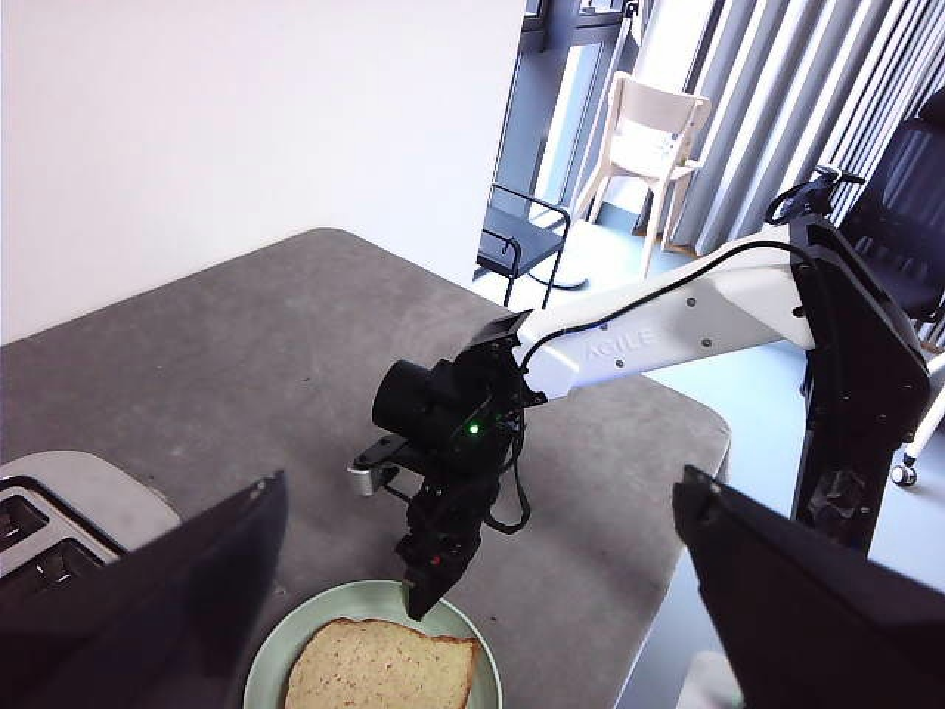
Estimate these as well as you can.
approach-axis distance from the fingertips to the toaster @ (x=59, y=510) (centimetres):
25.0
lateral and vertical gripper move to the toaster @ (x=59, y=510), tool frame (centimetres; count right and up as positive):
-26.8, -17.0
